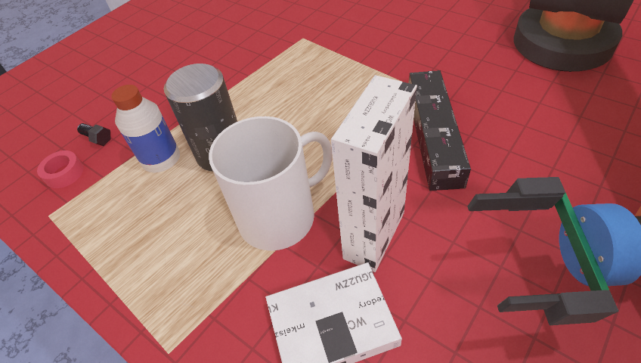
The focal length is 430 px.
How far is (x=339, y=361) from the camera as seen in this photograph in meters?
0.374

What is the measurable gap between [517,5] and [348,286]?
0.591 meters

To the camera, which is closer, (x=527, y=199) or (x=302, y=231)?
(x=527, y=199)

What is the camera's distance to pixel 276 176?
1.271 ft

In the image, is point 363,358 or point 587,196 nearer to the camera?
point 363,358

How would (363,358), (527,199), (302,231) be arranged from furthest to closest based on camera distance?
(302,231) → (363,358) → (527,199)

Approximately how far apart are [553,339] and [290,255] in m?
0.260

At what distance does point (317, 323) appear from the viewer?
15.57 inches

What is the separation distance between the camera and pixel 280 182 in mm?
394

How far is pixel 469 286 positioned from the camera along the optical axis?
0.427m

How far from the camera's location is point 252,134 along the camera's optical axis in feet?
1.491

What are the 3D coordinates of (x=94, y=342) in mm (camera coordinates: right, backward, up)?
(-607, -1169, -432)

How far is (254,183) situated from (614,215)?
289 millimetres

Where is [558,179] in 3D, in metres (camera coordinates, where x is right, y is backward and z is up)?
(0.202, -0.368, 0.002)

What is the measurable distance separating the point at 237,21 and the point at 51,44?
1870 mm

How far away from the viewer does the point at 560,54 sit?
1.954 ft

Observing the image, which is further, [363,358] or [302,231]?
[302,231]

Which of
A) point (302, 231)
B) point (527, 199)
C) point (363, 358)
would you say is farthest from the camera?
point (302, 231)

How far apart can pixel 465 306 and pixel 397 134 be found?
0.188 metres

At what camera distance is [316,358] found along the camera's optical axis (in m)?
0.376

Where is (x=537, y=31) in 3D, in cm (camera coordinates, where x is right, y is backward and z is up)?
(31.0, -62.2, 21.5)

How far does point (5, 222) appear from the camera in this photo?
0.532m

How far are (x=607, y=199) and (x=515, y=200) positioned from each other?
0.188 meters
